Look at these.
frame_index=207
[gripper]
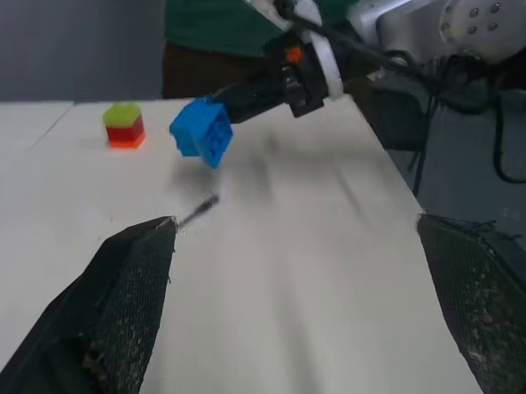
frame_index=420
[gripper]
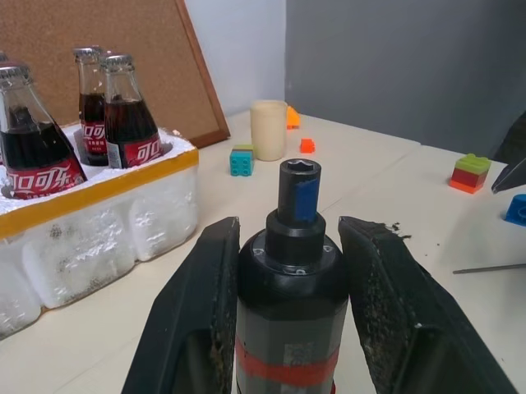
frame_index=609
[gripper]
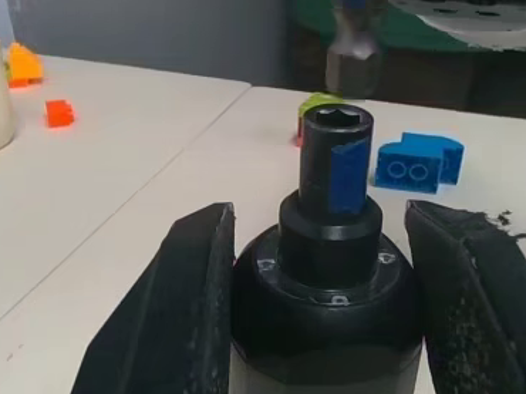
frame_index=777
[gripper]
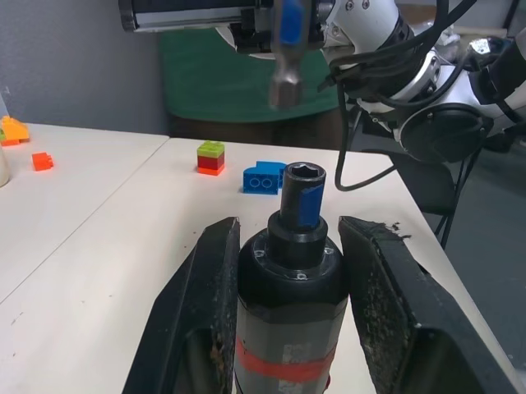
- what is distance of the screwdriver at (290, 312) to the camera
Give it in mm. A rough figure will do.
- ~79 millimeters
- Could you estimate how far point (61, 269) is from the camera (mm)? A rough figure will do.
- ~300 millimeters
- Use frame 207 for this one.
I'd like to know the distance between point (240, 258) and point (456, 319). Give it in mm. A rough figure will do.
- ~191 millimeters
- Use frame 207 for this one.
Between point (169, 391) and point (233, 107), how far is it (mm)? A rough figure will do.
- ~217 millimeters
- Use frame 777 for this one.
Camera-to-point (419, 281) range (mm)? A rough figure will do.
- ~63 millimeters
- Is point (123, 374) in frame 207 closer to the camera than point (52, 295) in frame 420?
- Yes
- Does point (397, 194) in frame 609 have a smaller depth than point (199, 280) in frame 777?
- No
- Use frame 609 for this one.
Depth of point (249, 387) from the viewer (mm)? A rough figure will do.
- ~90 millimeters
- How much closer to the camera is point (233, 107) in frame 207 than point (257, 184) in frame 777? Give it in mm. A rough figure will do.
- 120 millimeters
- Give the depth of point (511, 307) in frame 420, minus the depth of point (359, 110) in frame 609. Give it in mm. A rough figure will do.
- 181 millimeters
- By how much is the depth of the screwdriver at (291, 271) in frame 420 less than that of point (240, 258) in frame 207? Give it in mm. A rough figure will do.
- 177 millimeters
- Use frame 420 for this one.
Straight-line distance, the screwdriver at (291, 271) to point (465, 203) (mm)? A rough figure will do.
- ~405 millimeters
